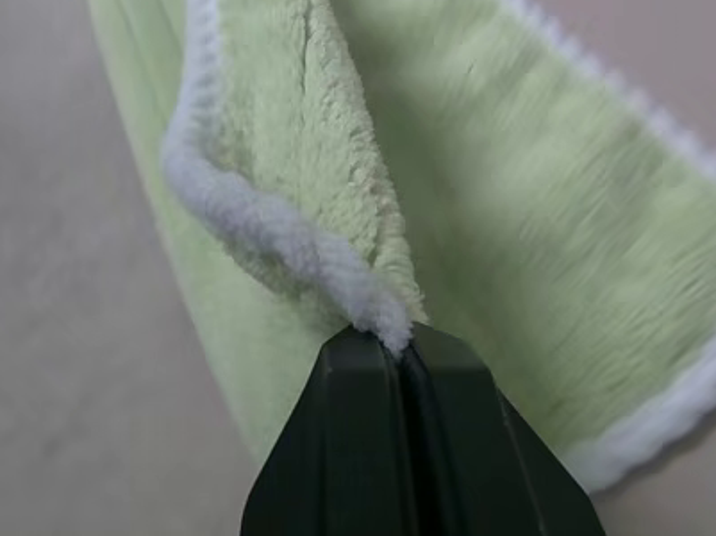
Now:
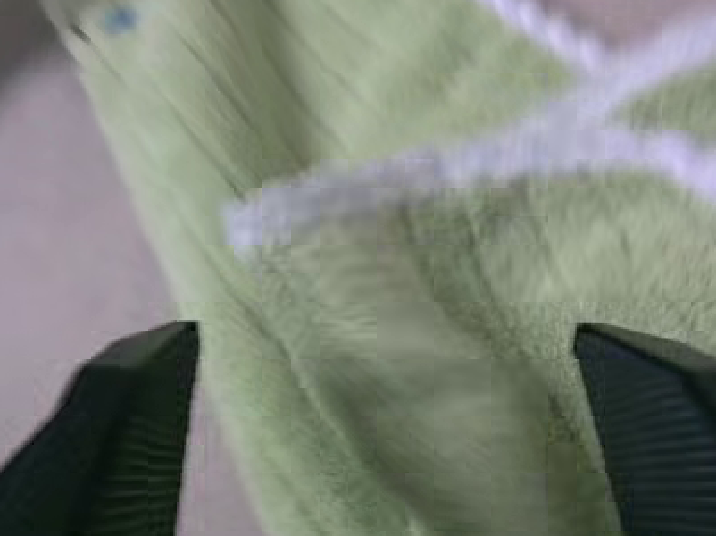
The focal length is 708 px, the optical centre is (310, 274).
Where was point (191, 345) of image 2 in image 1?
on the gripper
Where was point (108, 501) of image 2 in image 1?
on the gripper
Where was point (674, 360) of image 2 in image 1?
on the gripper
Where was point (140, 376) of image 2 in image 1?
on the gripper
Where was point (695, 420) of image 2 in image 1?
on the gripper
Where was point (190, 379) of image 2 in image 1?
on the gripper
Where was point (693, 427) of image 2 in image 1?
on the gripper
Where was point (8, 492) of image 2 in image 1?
on the gripper
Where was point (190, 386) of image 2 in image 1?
on the gripper
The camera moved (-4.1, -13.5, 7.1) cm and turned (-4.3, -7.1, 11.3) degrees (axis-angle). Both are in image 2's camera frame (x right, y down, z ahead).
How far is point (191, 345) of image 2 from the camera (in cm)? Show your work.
Same point in image 1: it moves with the camera, so can't triangulate
Estimated depth ≈ 10.1 cm
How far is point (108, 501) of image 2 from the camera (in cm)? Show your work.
Same point in image 1: it moves with the camera, so can't triangulate
Estimated depth ≈ 6.5 cm
